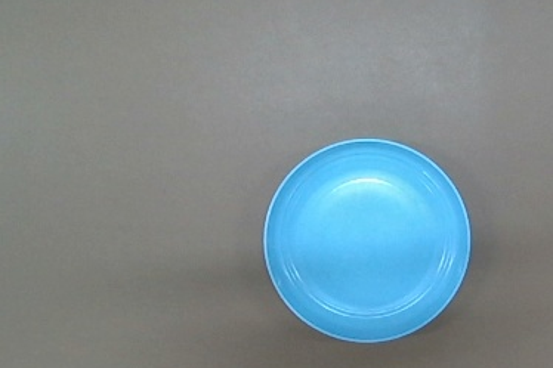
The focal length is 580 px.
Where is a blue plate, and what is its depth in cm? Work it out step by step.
Location: (365, 234)
Opposite edges: (295, 168), (439, 313)
Size in pixels = sqrt((439 - 295)^2 + (313 - 168)^2) = 204 px
Actual size: about 19.7 cm
Depth = focal length * actual size / size in pixels = 580 * 19.7 / 204 = 56.0 cm
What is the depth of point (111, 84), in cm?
55.5
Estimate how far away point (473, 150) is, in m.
0.56
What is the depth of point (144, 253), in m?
0.57
